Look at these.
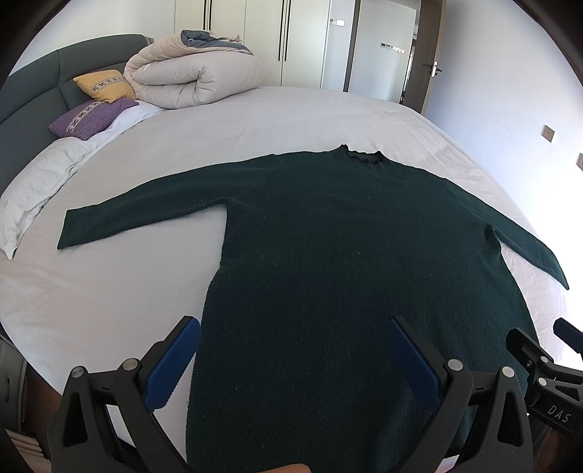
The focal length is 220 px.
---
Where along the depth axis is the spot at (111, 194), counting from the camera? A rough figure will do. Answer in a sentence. The distance between the lens and the spot at (111, 194) is 37 cm.
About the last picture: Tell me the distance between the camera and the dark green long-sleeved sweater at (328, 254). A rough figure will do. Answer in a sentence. Judging by eye, the dark green long-sleeved sweater at (328, 254) is 24 cm from the camera.
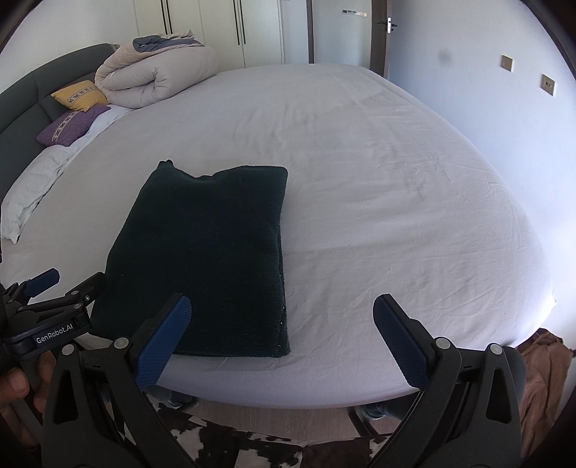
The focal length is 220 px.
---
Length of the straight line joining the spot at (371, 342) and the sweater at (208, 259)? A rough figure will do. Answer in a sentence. The vector from the spot at (371, 342) to the sweater at (208, 259) has a length of 20 cm.
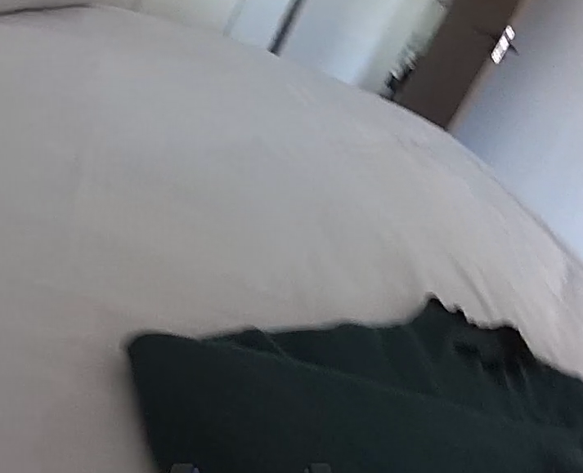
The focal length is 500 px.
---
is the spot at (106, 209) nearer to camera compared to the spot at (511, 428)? No.
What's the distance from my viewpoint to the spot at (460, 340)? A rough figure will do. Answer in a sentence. The distance between the lens and the spot at (460, 340) is 32 cm.
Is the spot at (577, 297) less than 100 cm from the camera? Yes.
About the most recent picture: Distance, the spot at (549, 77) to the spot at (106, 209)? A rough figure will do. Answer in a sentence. The distance from the spot at (549, 77) to the spot at (106, 209) is 181 cm.
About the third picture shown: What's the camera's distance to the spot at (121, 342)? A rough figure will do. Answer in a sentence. Judging by eye, the spot at (121, 342) is 21 cm from the camera.
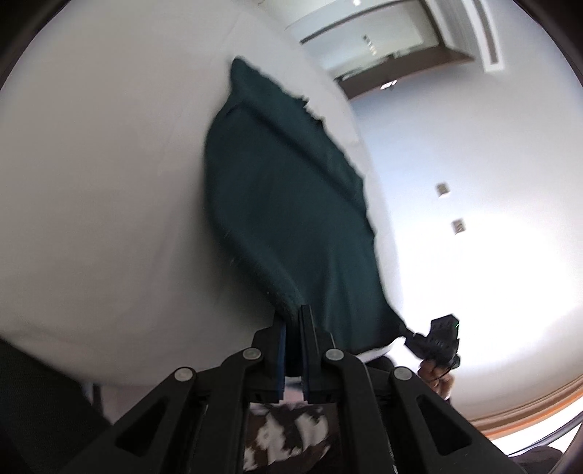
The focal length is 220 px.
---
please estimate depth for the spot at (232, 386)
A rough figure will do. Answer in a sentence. Seen from the camera, the spot at (232, 386) lies at a depth of 6 cm.
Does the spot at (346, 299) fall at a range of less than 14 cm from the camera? No.
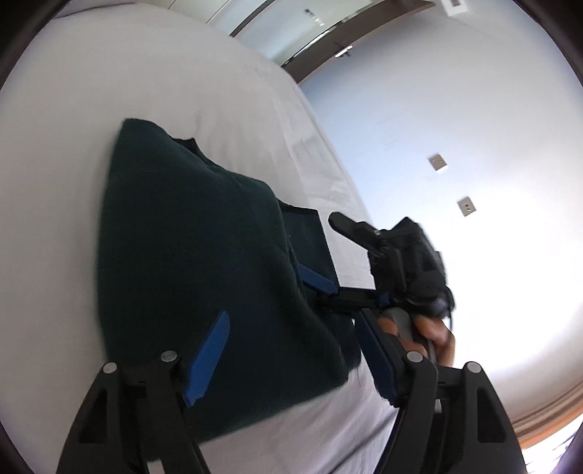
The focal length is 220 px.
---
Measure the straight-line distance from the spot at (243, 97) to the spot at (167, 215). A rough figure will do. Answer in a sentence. The distance from the spot at (243, 97) to the spot at (167, 215) is 44 cm.
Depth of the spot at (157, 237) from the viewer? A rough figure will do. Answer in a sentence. Measured from the camera, the spot at (157, 237) is 13 cm away.
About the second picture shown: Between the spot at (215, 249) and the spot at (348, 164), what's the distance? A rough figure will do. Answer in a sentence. The segment joining the spot at (215, 249) and the spot at (348, 164) has a length of 28 cm.
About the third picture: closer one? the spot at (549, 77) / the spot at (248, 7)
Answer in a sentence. Between the spot at (549, 77) and the spot at (248, 7), the one closer to the camera is the spot at (549, 77).
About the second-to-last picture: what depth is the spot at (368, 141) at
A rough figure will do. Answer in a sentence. Measured from the camera, the spot at (368, 141) is 168 cm away.
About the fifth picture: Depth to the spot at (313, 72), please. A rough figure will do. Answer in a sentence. The camera sees the spot at (313, 72) at a depth of 133 cm.
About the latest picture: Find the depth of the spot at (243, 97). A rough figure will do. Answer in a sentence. Looking through the camera, the spot at (243, 97) is about 43 cm away.
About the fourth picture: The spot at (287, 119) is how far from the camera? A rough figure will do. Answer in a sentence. The range from the camera to the spot at (287, 119) is 35 cm.
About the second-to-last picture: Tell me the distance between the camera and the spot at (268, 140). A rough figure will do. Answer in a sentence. The camera sees the spot at (268, 140) at a depth of 30 cm.
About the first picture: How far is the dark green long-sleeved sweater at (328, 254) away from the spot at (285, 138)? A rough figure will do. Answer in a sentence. The straight-line distance between the dark green long-sleeved sweater at (328, 254) and the spot at (285, 138) is 37 cm.
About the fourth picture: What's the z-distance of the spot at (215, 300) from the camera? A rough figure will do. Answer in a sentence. The distance between the camera and the spot at (215, 300) comes out to 19 cm.
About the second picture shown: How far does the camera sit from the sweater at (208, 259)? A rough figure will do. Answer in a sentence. The sweater at (208, 259) has a depth from the camera of 24 cm.
